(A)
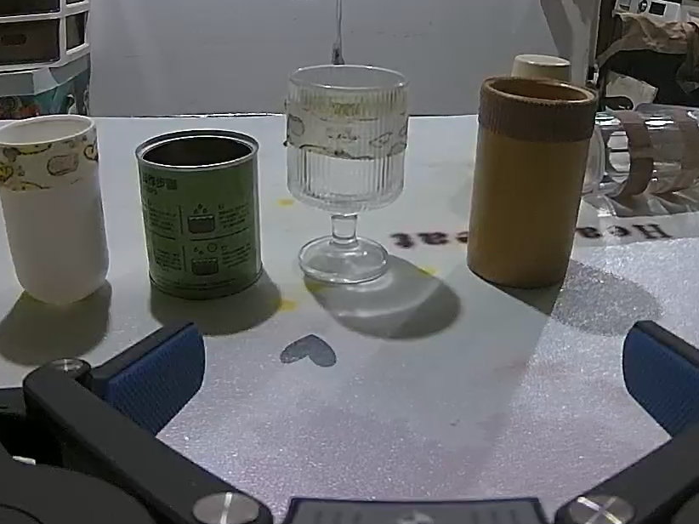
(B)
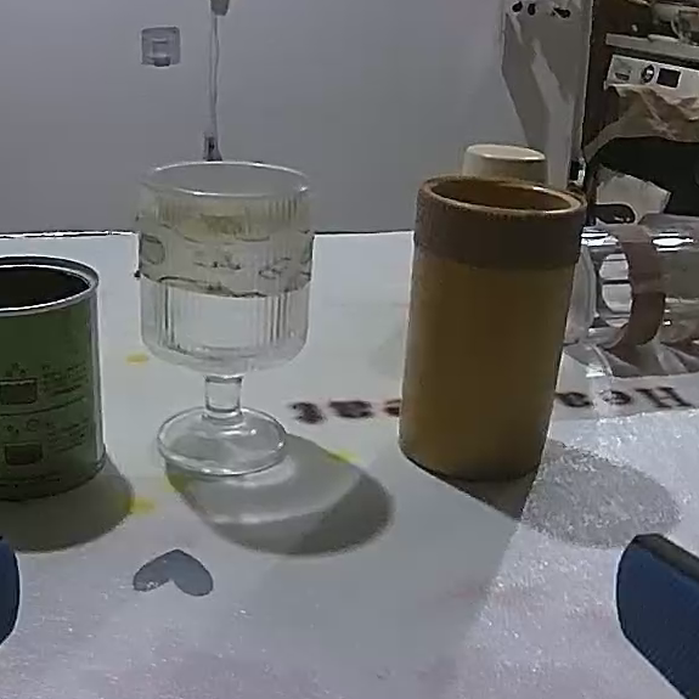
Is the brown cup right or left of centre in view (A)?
right
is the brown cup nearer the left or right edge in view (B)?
right
